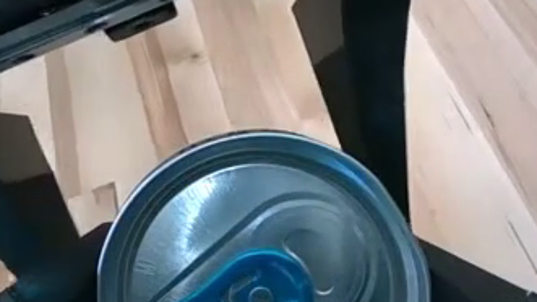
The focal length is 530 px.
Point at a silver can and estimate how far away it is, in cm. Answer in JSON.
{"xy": [265, 271], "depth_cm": 8.1}
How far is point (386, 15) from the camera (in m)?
0.117
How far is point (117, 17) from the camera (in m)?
0.129
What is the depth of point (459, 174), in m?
0.284
